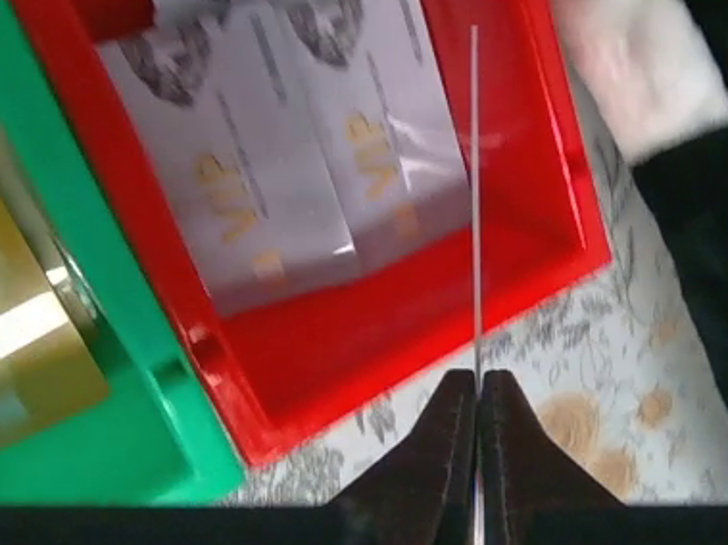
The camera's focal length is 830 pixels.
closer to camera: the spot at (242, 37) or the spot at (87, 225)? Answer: the spot at (87, 225)
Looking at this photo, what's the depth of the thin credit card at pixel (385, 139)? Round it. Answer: roughly 0.26 meters
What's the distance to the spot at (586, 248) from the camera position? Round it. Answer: roughly 0.24 meters
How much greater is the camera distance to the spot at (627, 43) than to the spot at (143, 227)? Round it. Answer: roughly 0.04 meters
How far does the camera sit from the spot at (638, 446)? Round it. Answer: roughly 0.37 meters
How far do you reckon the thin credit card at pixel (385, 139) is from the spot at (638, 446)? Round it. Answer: roughly 0.21 meters
